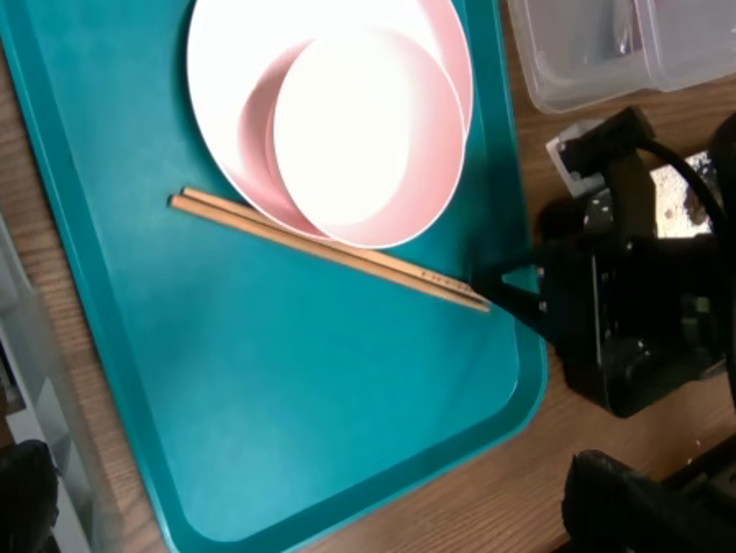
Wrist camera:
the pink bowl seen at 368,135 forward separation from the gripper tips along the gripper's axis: 27.2 centimetres
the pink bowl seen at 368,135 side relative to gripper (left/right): right
